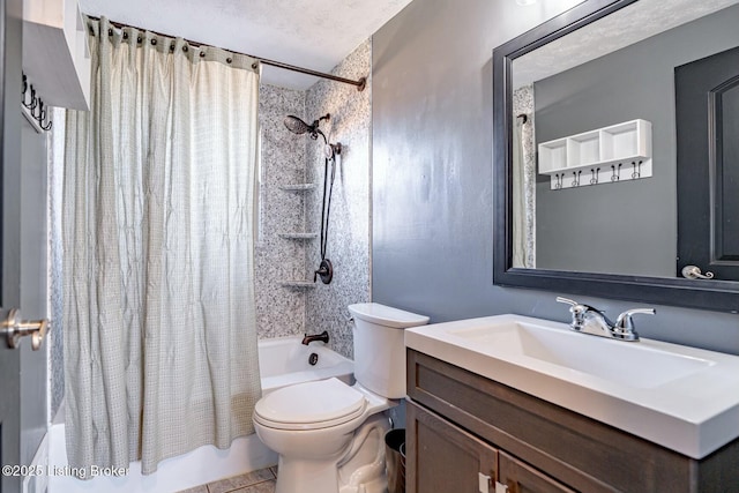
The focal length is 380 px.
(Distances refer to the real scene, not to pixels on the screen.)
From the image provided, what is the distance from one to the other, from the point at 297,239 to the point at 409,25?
1726 millimetres

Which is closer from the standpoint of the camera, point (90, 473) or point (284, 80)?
point (90, 473)

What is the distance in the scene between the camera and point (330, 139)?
2703mm

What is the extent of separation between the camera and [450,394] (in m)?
1.03

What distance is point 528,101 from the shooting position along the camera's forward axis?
4.57 feet

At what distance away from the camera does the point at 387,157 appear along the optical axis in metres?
2.13

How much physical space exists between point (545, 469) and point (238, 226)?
5.53 ft

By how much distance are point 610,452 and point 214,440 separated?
6.07 feet

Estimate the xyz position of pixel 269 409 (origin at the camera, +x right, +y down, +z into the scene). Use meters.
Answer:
(-0.42, 0.69, 1.61)

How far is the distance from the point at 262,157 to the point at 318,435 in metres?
2.10

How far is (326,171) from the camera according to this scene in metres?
2.76

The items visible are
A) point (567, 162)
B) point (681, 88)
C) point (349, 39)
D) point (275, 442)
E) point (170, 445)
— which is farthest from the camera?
point (349, 39)

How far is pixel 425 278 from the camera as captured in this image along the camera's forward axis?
1.85 m

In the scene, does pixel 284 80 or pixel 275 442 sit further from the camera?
pixel 284 80

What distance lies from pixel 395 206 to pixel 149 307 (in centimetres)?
130

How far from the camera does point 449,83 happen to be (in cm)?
171

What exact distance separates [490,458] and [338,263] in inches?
71.4

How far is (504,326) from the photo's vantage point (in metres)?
1.25

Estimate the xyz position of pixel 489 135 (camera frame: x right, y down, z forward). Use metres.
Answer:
(0.48, -0.44, 1.52)

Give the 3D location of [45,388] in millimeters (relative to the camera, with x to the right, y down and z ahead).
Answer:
(-1520, 666, 1785)

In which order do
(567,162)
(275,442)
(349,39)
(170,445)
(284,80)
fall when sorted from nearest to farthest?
(567,162)
(275,442)
(170,445)
(349,39)
(284,80)

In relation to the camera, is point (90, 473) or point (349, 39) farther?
point (349, 39)

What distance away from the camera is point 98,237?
5.51 ft
